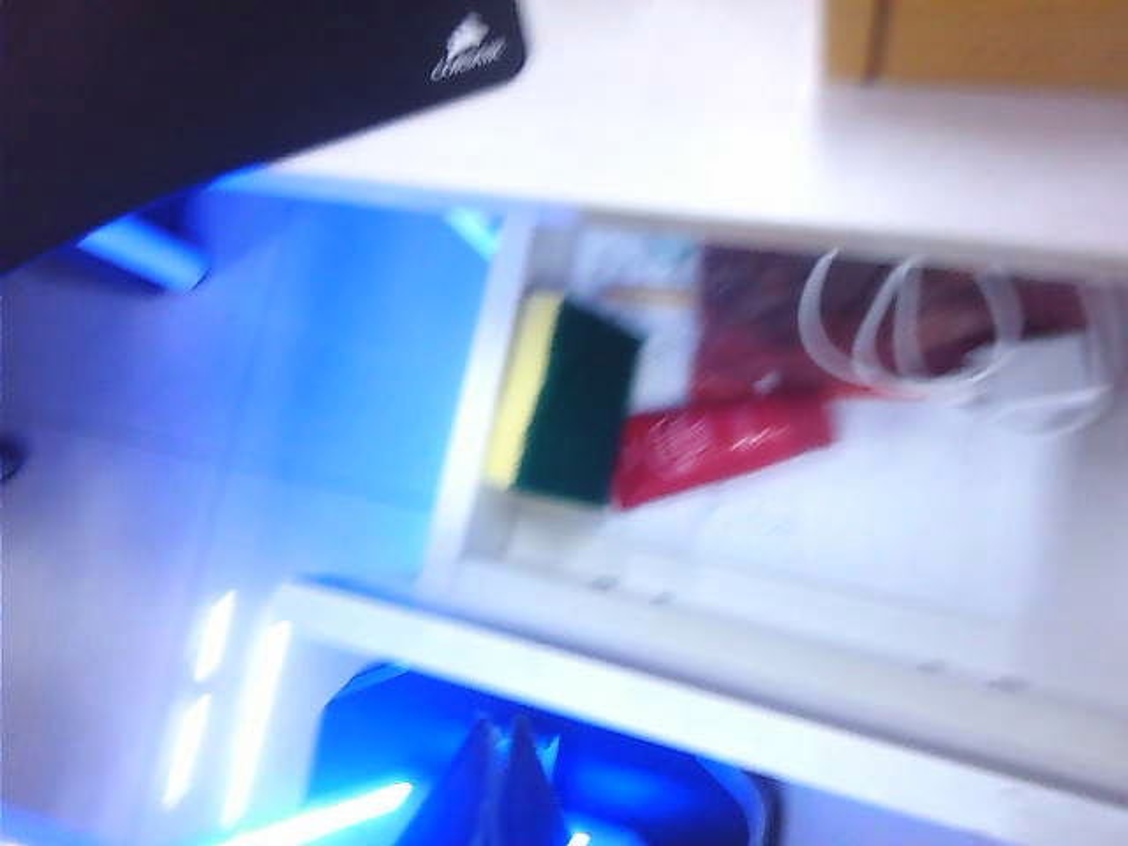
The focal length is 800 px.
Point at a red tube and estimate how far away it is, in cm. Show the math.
Location: (675, 450)
Edge pixels: (617, 466), (823, 404)
Span in the image = sqrt((823 - 617)^2 + (466 - 404)^2) = 215 px
Physical span: about 11.2 cm
Depth = focal length * physical span / span in the image = 800 * 11.2 / 215 = 41.7 cm
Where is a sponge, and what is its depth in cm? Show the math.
Location: (554, 448)
Edge pixels: (545, 494), (582, 307)
Span in the image = sqrt((582 - 545)^2 + (494 - 307)^2) = 191 px
Physical span: about 9.7 cm
Depth = focal length * physical span / span in the image = 800 * 9.7 / 191 = 40.6 cm
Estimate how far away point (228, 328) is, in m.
1.25
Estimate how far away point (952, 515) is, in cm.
40.6
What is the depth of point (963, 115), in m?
0.27
